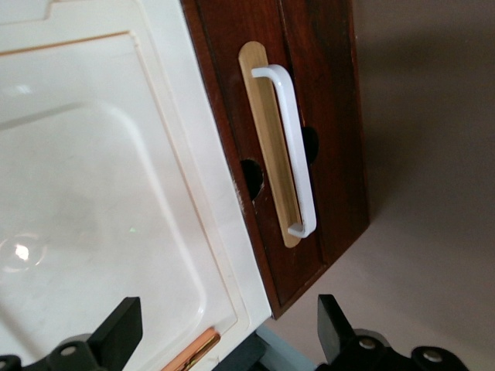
Seen from the camera, which direction should I sweep my arm to get from the copper-brown bar at (192, 352) over to the pale wood strip at (267, 139): left or right? Right
In a NumPy image array indexed as img[row, col] with row 0 at the top, is the row index of the copper-brown bar at (192, 352) smaller than that of the white loop handle at (290, 147)? No
With y measured upward from the image's bottom edge, is the y of the copper-brown bar at (192, 352) greater than the y of the white loop handle at (290, 147)? No
A tray lid slides in from the camera's right side. Which is hidden first: the copper-brown bar at (192, 352) or the pale wood strip at (267, 139)? The pale wood strip
